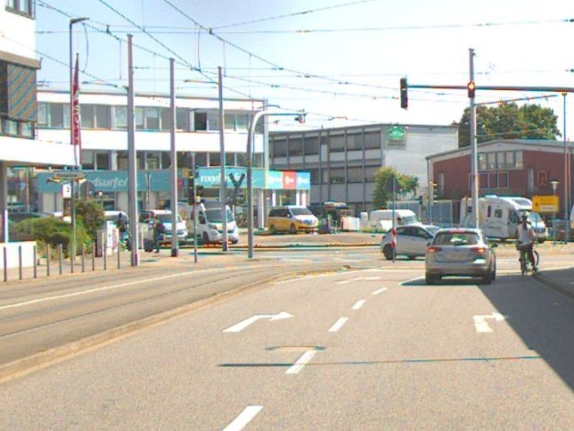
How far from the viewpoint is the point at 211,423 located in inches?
454

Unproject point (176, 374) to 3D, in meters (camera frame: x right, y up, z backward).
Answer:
(-1.17, -1.62, -15.62)

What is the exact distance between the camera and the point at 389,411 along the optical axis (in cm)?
1219

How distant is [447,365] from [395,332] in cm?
519

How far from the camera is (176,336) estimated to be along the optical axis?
2119cm

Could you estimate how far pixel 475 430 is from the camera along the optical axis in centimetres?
1099

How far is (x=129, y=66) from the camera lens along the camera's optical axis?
5595 cm

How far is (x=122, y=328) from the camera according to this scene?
70.0 ft

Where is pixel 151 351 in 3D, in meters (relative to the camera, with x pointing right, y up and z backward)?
(-1.71, -1.65, -18.78)

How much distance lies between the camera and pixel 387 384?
14.4 meters

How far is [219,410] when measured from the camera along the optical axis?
12448 mm

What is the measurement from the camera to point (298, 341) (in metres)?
19.9

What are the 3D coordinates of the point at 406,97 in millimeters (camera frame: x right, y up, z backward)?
(4653, 4366, -55798)
